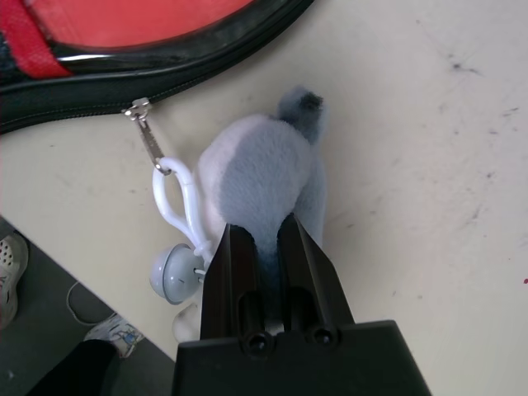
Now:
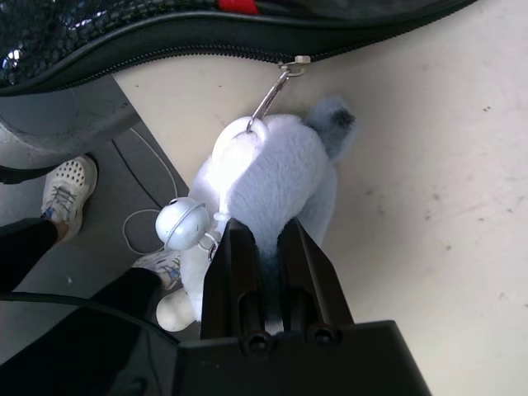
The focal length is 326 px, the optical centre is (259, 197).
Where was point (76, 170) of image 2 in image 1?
[1, 250]
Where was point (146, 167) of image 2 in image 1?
hidden
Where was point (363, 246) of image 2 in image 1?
hidden
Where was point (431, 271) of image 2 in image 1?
hidden
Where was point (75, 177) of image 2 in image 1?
[2, 258]
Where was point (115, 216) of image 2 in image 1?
[55, 290]
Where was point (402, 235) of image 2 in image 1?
hidden
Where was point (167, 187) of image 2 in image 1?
hidden
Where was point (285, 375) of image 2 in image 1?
on the gripper
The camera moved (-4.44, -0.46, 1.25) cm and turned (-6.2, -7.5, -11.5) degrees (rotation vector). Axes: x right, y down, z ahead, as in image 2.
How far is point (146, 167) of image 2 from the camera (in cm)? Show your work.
Same point in image 1: hidden, so can't triangulate
Depth ≈ 92.1 cm
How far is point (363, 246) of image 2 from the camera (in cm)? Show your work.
Same point in image 1: hidden, so can't triangulate
Depth ≈ 20.1 cm
